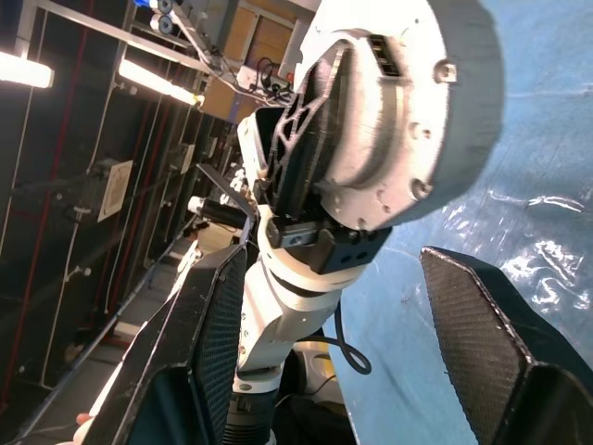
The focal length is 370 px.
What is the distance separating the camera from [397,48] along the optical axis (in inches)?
3.64

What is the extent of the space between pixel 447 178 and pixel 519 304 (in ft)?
0.116

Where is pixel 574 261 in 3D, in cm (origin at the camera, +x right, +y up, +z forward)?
(13.4, -1.8, 17.1)

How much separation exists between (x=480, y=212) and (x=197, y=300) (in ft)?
0.751

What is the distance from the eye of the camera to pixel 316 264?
167 millimetres

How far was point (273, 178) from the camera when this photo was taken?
149 millimetres

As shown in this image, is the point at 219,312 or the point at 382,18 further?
the point at 382,18

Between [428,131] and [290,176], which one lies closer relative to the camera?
[428,131]

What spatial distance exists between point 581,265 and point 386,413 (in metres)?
0.176

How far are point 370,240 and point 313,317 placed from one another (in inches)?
3.69

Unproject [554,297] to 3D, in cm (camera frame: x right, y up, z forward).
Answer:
(12.7, -3.5, 17.4)

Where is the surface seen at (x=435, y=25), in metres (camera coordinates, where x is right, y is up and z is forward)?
(0.033, 0.045, 0.081)

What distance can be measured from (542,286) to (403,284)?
135mm

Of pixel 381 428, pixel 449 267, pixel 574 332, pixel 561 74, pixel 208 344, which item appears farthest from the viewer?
pixel 381 428

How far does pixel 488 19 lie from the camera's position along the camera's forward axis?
0.085 m

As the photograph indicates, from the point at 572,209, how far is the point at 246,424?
27.0cm

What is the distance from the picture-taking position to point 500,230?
22.2 centimetres

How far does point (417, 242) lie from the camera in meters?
0.312

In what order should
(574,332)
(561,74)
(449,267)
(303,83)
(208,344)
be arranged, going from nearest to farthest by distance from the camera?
(208,344)
(449,267)
(303,83)
(574,332)
(561,74)

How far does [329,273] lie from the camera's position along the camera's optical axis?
7.02 inches

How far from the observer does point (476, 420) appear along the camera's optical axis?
0.239 feet

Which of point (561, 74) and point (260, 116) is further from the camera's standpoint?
point (561, 74)

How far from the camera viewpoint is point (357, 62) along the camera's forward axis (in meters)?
0.098
